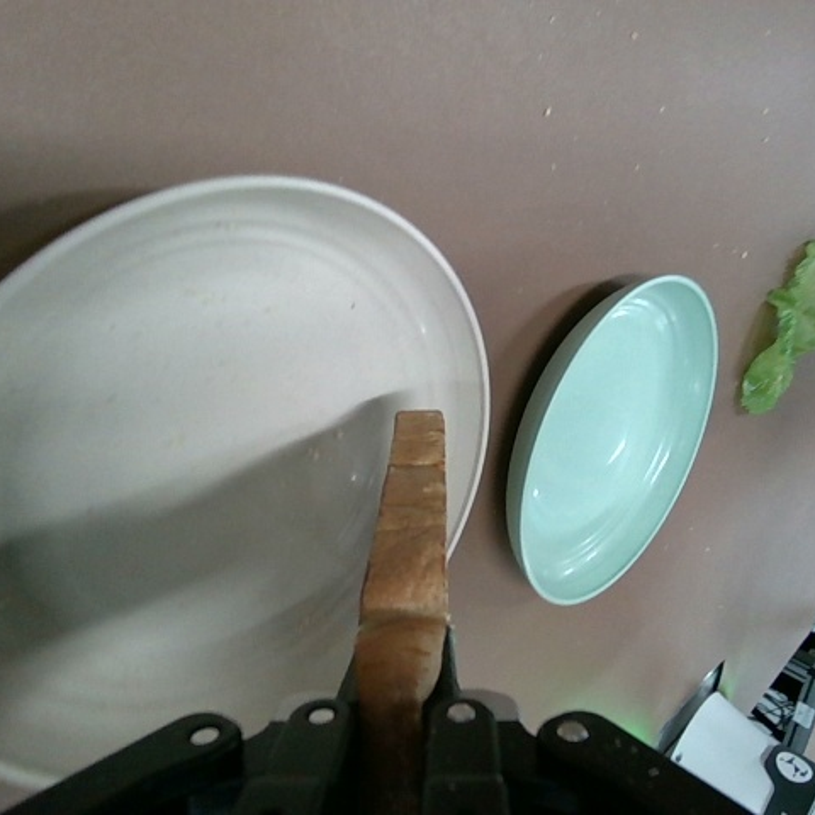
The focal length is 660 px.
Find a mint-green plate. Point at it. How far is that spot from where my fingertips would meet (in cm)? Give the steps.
Where the fingertips would meet: pixel (405, 663), depth ≈ 16.4 cm
Mint-green plate: pixel (613, 425), depth ≈ 41.5 cm
Forward = object depth - fingertip depth = 41.5 - 16.4 = 25.1 cm
Right of the fingertips ≈ 11.5 cm
Down from the fingertips ≈ -5.6 cm
Distance = √(forward² + right² + down²) = √(25.1² + 11.5² + (-5.6)²) = 28.2 cm
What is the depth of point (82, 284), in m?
0.165
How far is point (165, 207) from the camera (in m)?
0.171
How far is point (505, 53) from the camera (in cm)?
25.9
